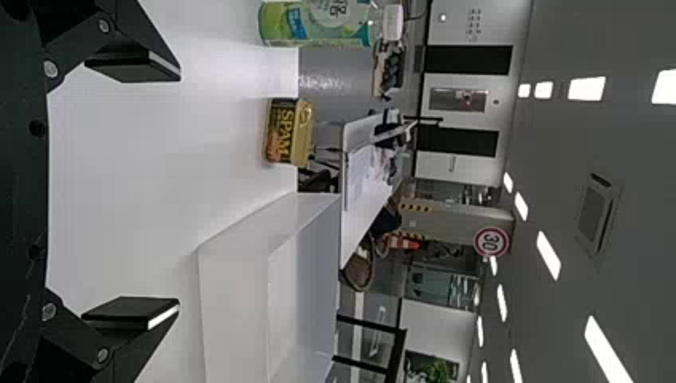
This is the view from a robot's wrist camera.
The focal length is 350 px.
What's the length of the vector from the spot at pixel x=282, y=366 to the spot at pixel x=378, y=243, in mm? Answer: Straight line: 1728 mm.
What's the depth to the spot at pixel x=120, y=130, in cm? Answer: The depth is 27.7 cm.
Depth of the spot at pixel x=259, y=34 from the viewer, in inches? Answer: Depth: 17.5 in.
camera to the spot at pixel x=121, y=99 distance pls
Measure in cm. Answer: I'd say 27.4 cm.
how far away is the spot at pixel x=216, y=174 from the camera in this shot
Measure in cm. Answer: 40.2 cm from the camera.
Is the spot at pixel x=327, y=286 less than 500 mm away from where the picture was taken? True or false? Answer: false
